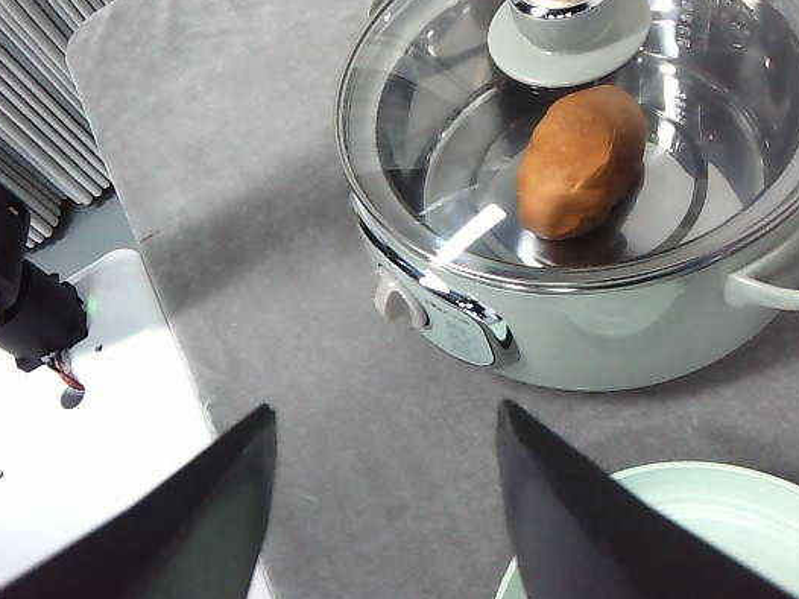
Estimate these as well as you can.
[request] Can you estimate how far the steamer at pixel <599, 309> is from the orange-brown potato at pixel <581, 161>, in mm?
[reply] 93
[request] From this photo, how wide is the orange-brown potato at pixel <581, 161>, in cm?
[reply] 6.2
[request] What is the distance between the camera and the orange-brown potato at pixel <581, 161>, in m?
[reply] 0.351
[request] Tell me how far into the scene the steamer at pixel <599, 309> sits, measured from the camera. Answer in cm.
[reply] 29.1
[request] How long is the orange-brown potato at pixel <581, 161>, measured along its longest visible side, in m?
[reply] 0.090
